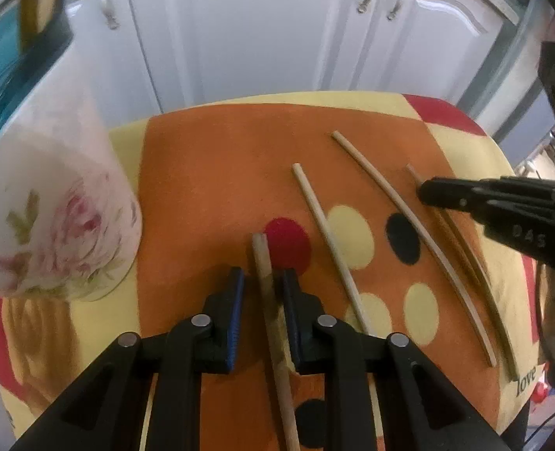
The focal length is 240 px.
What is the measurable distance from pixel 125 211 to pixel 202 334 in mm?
75

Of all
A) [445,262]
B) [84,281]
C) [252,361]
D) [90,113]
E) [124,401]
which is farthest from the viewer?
[445,262]

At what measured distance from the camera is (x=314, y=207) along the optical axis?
142 mm

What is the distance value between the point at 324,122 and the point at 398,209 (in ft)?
0.292

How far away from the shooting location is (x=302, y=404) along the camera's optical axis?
0.102 meters

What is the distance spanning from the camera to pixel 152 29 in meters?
0.268

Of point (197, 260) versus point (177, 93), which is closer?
point (197, 260)

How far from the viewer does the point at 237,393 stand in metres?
0.102

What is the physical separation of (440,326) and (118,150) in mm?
266

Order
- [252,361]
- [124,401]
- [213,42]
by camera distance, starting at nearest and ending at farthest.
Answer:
1. [124,401]
2. [252,361]
3. [213,42]

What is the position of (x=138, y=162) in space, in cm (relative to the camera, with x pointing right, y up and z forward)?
(-10.0, 4.6, 14.9)

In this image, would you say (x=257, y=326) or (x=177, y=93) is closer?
(x=257, y=326)

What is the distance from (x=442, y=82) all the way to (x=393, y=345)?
0.763 meters

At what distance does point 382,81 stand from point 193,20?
459 millimetres

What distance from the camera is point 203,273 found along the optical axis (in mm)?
126

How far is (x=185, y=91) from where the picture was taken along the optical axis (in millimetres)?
423

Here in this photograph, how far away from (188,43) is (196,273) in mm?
420

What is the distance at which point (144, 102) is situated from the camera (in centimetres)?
41.2

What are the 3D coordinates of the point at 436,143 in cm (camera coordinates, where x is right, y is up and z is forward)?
(15.7, 7.8, 18.8)

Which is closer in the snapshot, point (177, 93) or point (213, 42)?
point (213, 42)

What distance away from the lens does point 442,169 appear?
6.93 inches

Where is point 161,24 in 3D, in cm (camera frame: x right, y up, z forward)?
(-19.1, 34.3, 26.4)

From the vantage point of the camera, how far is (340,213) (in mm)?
148
